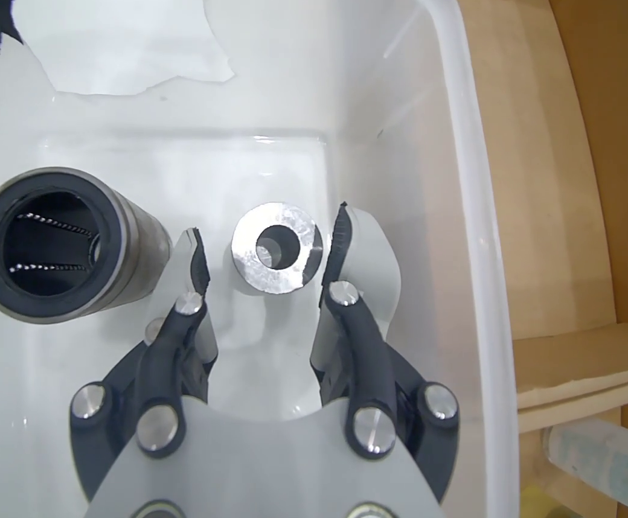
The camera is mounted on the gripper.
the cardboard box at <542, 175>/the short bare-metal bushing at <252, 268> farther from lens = cardboard box
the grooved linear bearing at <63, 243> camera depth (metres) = 0.106
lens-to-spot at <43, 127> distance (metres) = 0.134
